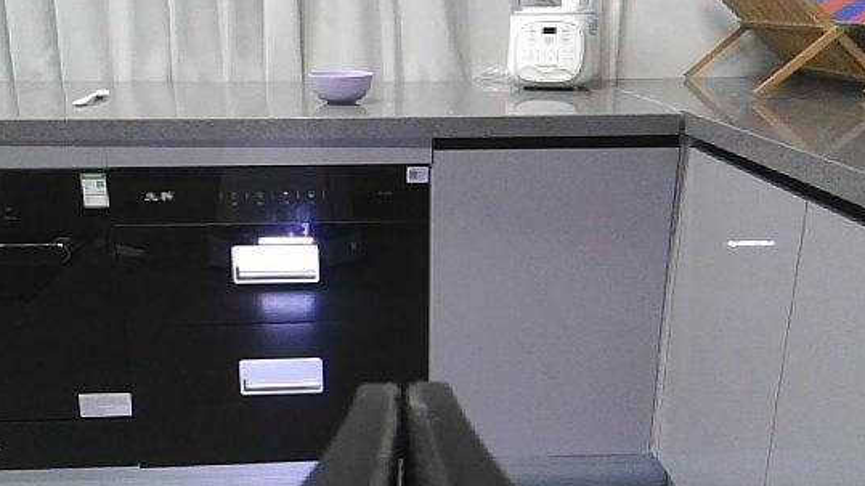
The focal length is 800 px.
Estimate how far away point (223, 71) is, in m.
2.024
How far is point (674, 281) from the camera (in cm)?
152.2
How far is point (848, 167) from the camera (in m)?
0.972
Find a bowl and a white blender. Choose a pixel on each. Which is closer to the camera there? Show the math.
Bowl: pixel (339, 87), depth ≈ 155.1 cm
White blender: pixel (554, 23), depth ≈ 175.3 cm
Depths: 155.1 < 175.3
Closer: bowl
